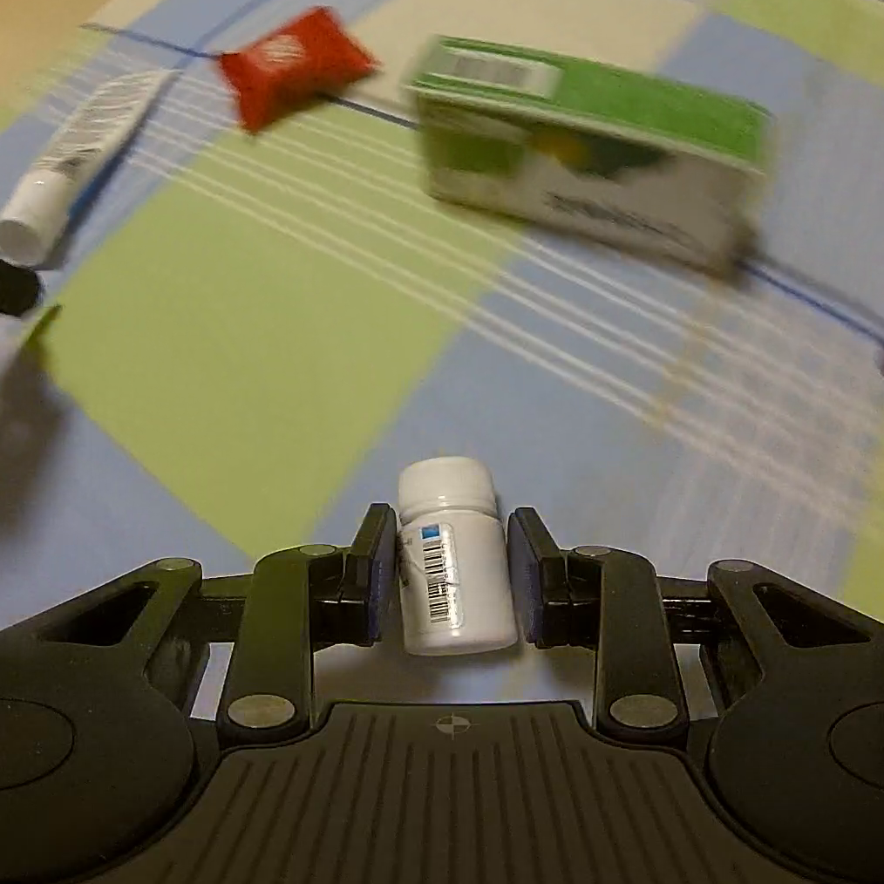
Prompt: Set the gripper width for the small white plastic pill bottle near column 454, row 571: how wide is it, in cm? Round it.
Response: Approx. 2 centimetres.

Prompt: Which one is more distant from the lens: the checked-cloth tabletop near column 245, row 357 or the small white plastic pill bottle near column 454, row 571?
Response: The checked-cloth tabletop.

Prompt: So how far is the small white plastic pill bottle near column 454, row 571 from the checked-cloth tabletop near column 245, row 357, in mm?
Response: Approx. 112 millimetres.

